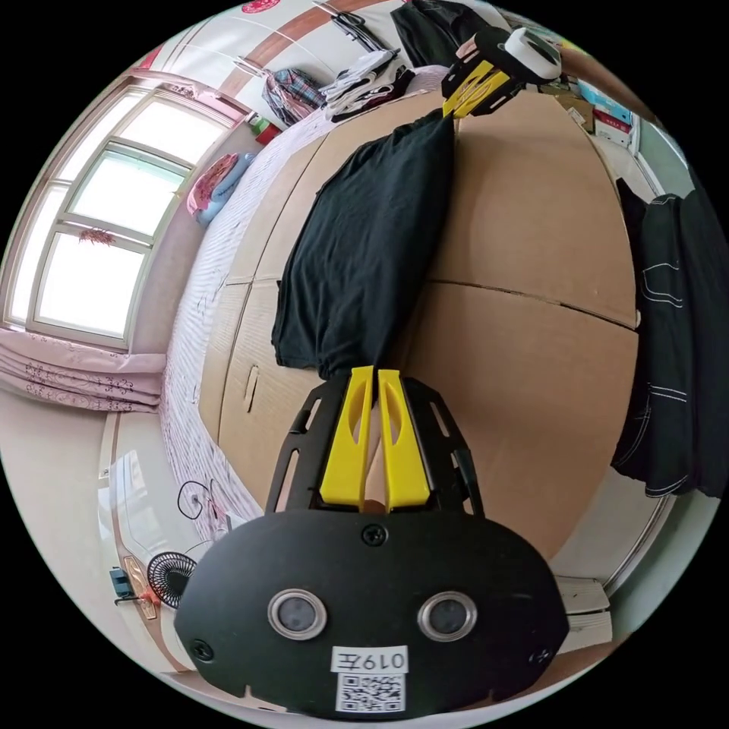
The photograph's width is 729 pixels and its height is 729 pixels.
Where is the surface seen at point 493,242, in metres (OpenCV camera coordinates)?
(0.156, -0.157, 0.213)

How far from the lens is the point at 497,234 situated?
0.686ft

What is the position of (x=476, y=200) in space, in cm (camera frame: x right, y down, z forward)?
(15.3, -23.7, 22.4)

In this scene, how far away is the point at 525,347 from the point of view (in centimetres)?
19.1

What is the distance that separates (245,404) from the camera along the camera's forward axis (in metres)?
0.49

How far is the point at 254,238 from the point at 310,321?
0.57 m

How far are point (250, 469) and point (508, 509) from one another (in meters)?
0.54

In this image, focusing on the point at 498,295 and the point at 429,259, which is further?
the point at 429,259

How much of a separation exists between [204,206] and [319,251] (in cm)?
201.8

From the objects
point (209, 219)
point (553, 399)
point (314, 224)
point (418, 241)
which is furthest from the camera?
point (209, 219)

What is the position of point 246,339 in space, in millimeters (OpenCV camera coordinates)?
(-330, -78, 525)

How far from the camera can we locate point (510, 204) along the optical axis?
0.648ft

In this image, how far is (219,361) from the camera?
0.63 metres

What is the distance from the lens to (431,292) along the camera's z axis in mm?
253

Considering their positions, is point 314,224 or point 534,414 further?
point 314,224

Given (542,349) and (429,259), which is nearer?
(542,349)

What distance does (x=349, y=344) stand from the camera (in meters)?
0.27

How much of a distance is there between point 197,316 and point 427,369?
139.1 cm

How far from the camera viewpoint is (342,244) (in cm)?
32.1

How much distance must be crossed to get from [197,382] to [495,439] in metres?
1.14

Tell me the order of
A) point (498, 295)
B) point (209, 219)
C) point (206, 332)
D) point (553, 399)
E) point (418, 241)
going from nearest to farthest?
1. point (553, 399)
2. point (498, 295)
3. point (418, 241)
4. point (206, 332)
5. point (209, 219)

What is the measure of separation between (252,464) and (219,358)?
1.311 feet

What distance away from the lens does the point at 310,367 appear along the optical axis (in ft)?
1.19
